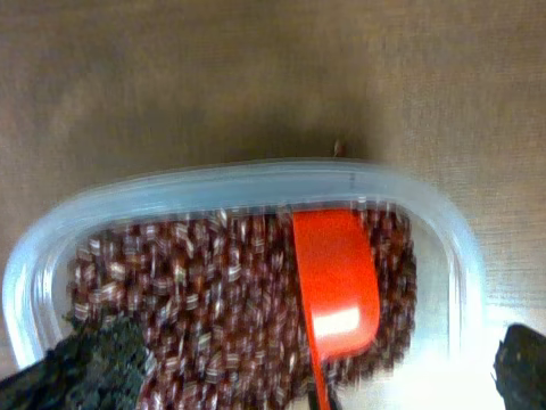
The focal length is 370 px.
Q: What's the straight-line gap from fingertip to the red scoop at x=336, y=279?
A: My estimate: 1.5 in.
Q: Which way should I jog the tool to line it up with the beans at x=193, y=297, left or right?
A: Hmm, left.
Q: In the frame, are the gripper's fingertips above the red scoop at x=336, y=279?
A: No.
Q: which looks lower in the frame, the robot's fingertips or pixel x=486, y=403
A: Pixel x=486, y=403 is lower in the frame.
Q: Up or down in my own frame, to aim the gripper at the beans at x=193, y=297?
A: Shift down.
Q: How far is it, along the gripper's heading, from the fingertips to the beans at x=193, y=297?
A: Roughly 1.7 in.
